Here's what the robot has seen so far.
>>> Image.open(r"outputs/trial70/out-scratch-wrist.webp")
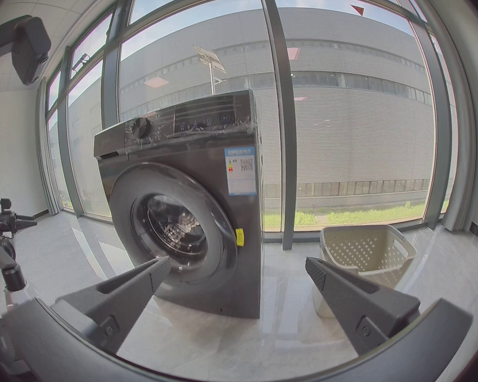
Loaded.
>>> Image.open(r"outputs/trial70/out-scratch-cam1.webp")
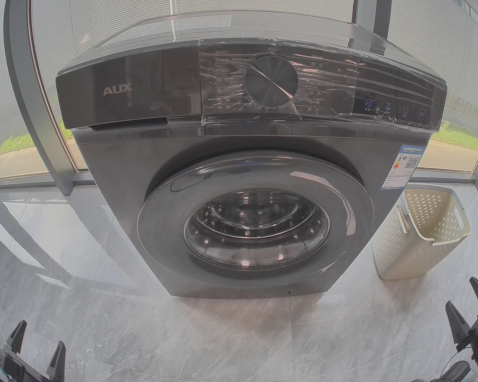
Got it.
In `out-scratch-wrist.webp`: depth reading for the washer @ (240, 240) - 383 millimeters
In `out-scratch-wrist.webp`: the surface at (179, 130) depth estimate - 310 millimeters
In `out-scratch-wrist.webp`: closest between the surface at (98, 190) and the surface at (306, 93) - the surface at (306, 93)
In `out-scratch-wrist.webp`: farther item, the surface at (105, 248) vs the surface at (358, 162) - the surface at (105, 248)
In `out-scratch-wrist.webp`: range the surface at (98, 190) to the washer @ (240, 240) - 2014 millimeters
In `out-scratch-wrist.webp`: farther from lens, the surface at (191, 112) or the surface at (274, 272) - the surface at (274, 272)
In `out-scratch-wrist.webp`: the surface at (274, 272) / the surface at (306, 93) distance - 1056 millimeters
